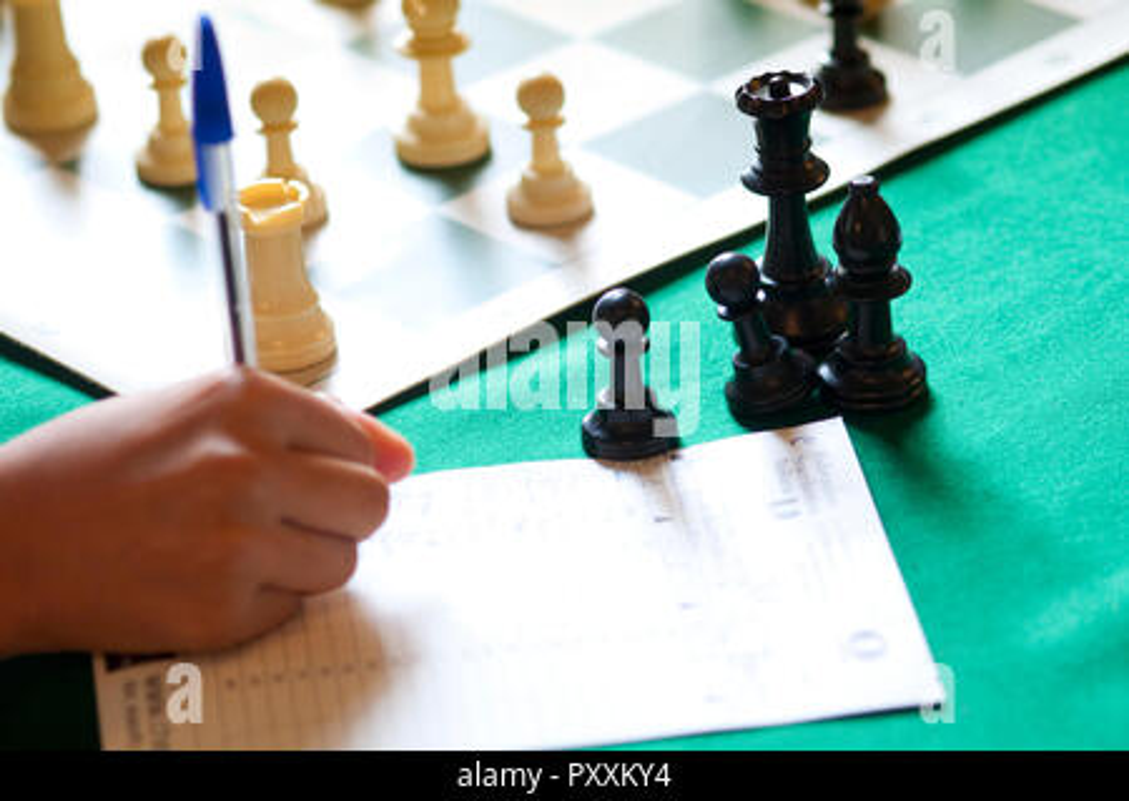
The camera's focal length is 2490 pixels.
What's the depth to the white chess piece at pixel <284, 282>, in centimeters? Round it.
80
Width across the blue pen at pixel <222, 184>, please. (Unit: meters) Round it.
0.01
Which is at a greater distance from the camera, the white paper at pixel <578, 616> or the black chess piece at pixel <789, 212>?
black chess piece
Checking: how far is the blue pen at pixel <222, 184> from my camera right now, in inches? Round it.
25
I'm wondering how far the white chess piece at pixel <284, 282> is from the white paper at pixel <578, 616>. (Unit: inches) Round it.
8
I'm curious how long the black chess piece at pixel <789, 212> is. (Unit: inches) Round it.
3
